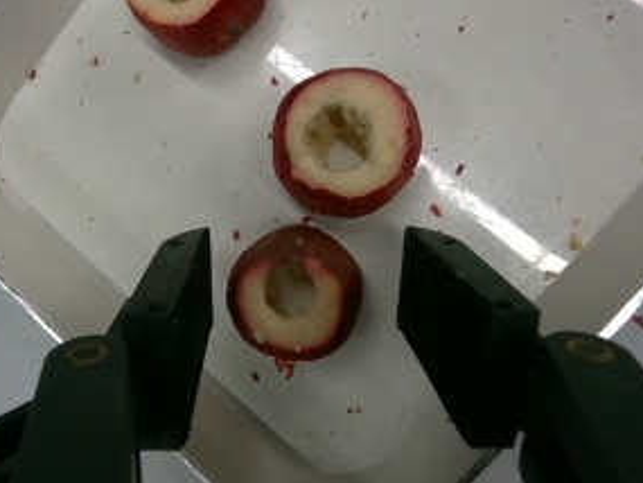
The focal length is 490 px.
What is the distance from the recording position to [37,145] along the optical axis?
0.12 metres

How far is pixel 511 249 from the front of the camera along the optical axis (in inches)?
4.51

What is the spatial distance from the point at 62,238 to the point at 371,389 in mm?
88

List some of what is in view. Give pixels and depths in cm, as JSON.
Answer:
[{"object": "white tray", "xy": [14, 107], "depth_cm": 12.4}]

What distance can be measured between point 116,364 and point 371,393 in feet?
0.23

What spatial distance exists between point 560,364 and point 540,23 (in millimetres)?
83

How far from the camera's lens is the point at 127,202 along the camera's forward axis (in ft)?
0.40

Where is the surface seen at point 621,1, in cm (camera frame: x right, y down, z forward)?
(6.4, -5.2, 11.2)

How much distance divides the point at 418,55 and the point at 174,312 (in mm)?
83

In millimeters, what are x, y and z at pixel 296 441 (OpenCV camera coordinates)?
(-6, 48, 119)

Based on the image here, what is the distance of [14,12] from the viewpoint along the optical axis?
112 millimetres

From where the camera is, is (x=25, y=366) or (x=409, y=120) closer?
(x=409, y=120)

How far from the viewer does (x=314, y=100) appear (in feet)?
0.32

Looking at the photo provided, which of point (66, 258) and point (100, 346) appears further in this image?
point (66, 258)

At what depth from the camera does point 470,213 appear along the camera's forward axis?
0.377 ft

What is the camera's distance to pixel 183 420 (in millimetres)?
71

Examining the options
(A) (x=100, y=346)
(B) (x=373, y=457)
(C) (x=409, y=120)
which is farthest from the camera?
(B) (x=373, y=457)

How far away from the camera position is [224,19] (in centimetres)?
10.2
